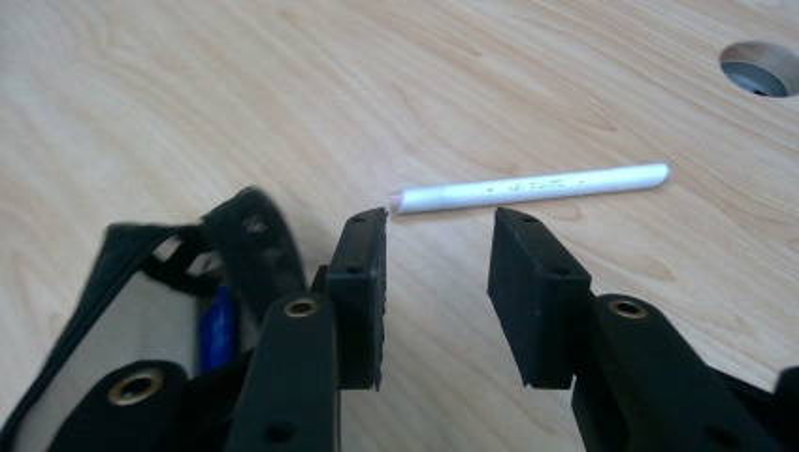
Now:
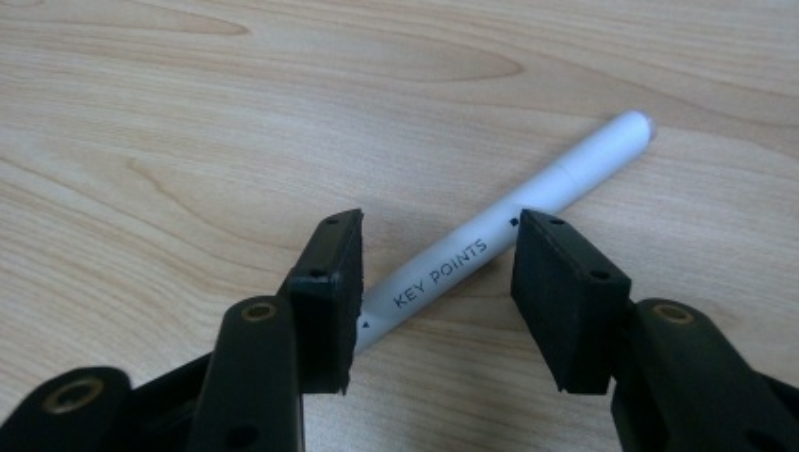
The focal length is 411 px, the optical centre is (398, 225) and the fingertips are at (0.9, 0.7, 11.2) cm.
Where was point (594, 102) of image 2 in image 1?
[645, 157]
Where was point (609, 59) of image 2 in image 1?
[662, 143]
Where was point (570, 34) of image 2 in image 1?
[647, 125]
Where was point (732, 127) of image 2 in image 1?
[713, 199]
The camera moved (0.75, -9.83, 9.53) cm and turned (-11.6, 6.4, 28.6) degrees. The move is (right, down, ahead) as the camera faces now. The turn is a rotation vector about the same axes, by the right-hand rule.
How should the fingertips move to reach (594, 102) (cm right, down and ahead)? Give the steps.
Same point in image 1: (645, 157)
Lens distortion: small
With the camera's turn undone = (645, 157) rotated by (11.6, -6.4, -28.6) degrees = (522, -28)
Disparity in y = -28 − 102 = -130 px
Pixels from centre = -28 − 225 = -253 px
Depth = (focal length × move down − pixels from centre × move ahead) ÷ disparity = (411 × (-9.83) − (-253) × 9.53) ÷ (-130) = (-4040.13 − (-2411.09)) ÷ (-130) = -1629.04 ÷ (-130) = 12.5 cm
Right of the camera = (x − centre x) × depth ÷ focal length = (594 − 398) × 12.5 ÷ 411 = 6.0 cm
Down from the camera = (y − centre y) × depth ÷ focal length = (102 − 225) × 12.5 ÷ 411 = -3.7 cm
From the fingertips = (right, down, depth) − fingertips = (6.0, -3.7, 12.5) − (0.9, 0.7, 11.2) = (5.1, -4.4, 1.3) cm
Would closing now pinch that exact spot? no
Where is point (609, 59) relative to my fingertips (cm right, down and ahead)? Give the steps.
Same point in image 1: (662, 143)
Lens distortion: small
With the camera's turn undone = (662, 143) rotated by (11.6, -6.4, -28.6) degrees = (531, -51)
Disparity in y = -51 − 59 = -110 px
Pixels from centre = -51 − 225 = -276 px
Depth = (focal length × move down − pixels from centre × move ahead) ÷ disparity = (411 × (-9.83) − (-276) × 9.53) ÷ (-110) = (-4040.13 − (-2630.28)) ÷ (-110) = -1409.85 ÷ (-110) = 12.8 cm
Right of the camera = (x − centre x) × depth ÷ focal length = (609 − 398) × 12.8 ÷ 411 = 6.6 cm
Down from the camera = (y − centre y) × depth ÷ focal length = (59 − 225) × 12.8 ÷ 411 = -5.2 cm
From the fingertips = (right, down, depth) − fingertips = (6.6, -5.2, 12.8) − (0.9, 0.7, 11.2) = (5.7, -5.9, 1.6) cm
Would closing now pinch that exact spot? no
